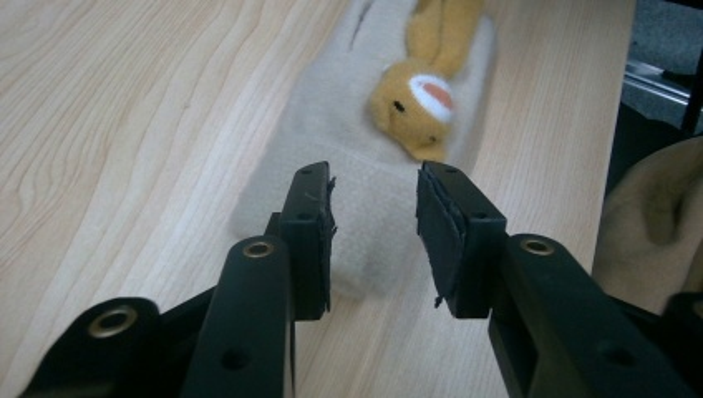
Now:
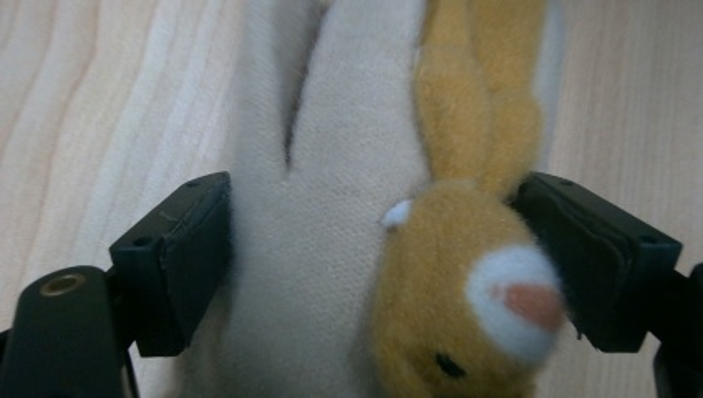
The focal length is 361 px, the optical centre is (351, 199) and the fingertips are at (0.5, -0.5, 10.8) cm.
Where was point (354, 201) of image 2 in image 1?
[373, 61]
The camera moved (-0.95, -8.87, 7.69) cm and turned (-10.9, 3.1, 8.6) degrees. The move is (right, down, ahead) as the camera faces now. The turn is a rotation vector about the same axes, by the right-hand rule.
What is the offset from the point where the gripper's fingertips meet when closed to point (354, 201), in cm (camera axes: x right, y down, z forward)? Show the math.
Same point in image 1: (373, 61)
Lens distortion: small
Without the rotation = (373, 61) rotated by (10.9, -3.1, -8.6) degrees = (326, -25)
Shift in y = -25 − 201 = -226 px
Pixels from centre = -25 − 199 = -224 px
Depth = (focal length × move down − pixels from centre × move ahead) ÷ shift = (361 × (-8.87) − (-224) × 7.69) ÷ (-226) = (-3202.07 − (-1722.56)) ÷ (-226) = -1479.51 ÷ (-226) = 6.5 cm
Right of the camera = (x − centre x) × depth ÷ focal length = (354 − 351) × 6.5 ÷ 361 = 0.1 cm
Down from the camera = (y − centre y) × depth ÷ focal length = (201 − 199) × 6.5 ÷ 361 = 0.0 cm
From the fingertips = (right, down, depth) − fingertips = (0.1, 0.0, 6.5) − (0.5, -0.5, 10.8) = (-0.4, 0.5, -4.3) cm
Would closing now pinch that exact spot? maybe
